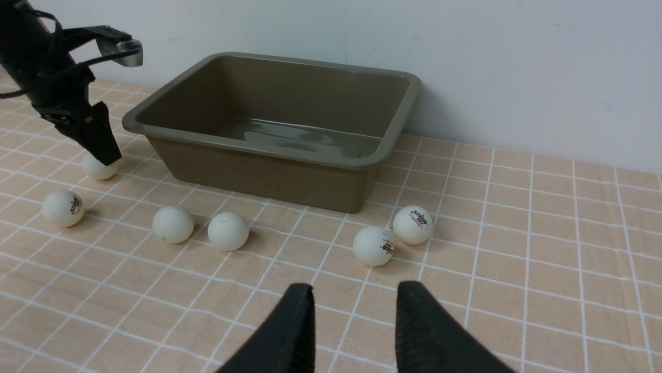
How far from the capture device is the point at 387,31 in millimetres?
600

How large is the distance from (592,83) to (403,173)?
0.787 feet

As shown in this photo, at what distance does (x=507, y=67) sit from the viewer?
0.57 metres

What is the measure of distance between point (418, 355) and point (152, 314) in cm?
39.1

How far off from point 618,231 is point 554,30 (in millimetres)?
230

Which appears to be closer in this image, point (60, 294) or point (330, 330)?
point (330, 330)

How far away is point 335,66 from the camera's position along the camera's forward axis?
630mm

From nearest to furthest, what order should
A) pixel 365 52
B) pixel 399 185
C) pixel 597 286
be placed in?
pixel 597 286 → pixel 399 185 → pixel 365 52

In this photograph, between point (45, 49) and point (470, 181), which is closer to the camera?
point (45, 49)

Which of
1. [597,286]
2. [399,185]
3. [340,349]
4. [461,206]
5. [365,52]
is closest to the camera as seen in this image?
[340,349]

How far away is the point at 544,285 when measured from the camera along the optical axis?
0.44m

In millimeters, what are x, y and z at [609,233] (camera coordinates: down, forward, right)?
(40, 495, 281)

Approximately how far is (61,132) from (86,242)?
120 mm

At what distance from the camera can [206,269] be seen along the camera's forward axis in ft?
1.54

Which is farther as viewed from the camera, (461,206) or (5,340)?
(461,206)

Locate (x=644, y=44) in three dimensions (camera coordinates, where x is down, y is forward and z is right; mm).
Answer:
(-160, 502, 324)

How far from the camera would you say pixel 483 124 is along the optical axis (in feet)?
2.06

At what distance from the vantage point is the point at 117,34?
1.640ft

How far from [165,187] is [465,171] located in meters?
0.37

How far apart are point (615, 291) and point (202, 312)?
14.84 inches

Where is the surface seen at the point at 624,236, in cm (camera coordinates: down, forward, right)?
(4.3, 49.0, 29.4)

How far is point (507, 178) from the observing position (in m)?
0.58

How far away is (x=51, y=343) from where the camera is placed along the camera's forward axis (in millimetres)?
408
